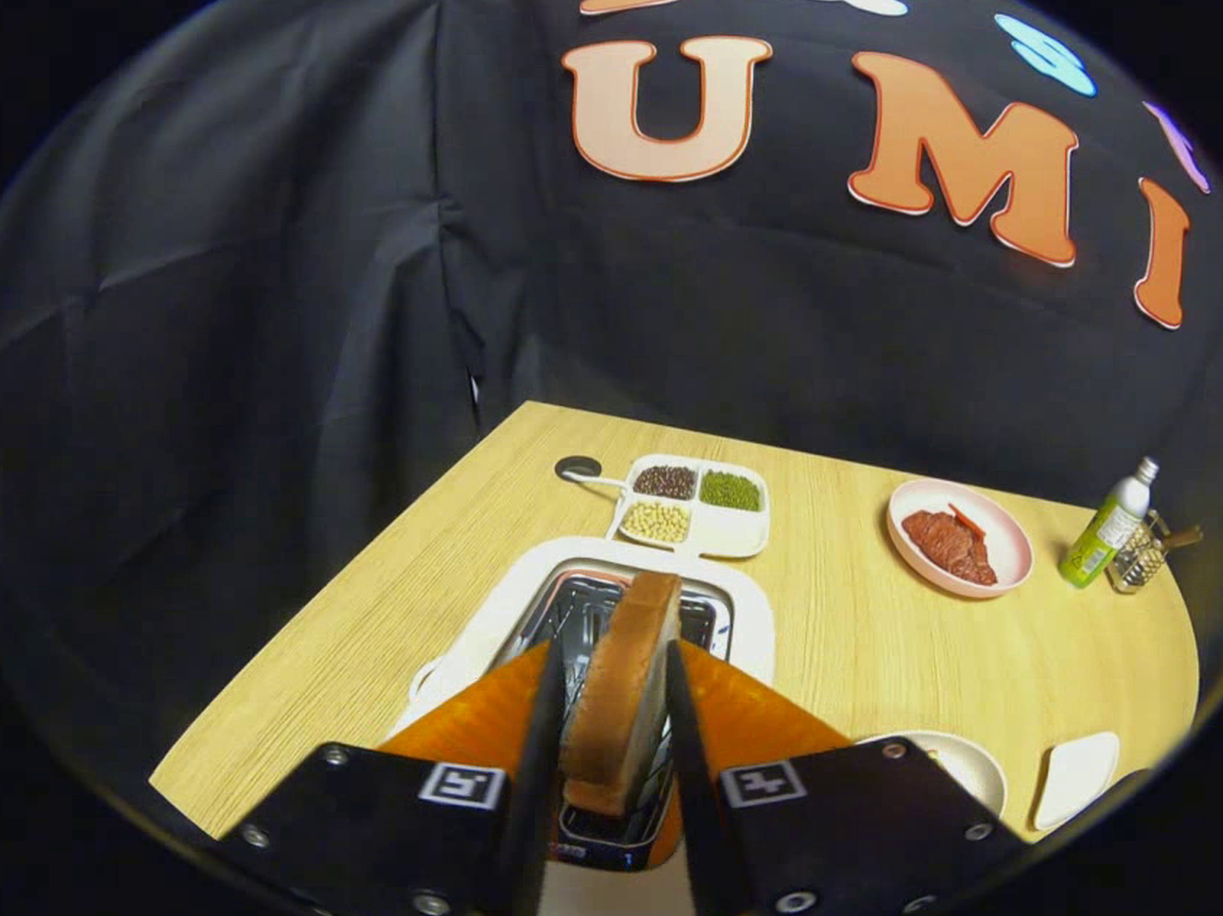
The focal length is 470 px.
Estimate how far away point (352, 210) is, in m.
0.556
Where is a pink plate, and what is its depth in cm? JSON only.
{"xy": [928, 496], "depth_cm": 49.9}
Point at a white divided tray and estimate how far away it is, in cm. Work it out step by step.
Location: (729, 532)
Endpoints: (619, 498), (769, 515)
Span in the image = √((769 - 619)² + (515 - 498)²) = 151 px
Real span ≈ 15.8 cm
Distance = focal length × real span / span in the image = 470 × 15.8 / 151 = 49.2 cm
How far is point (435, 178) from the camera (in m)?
0.648
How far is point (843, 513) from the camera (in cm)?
50.8
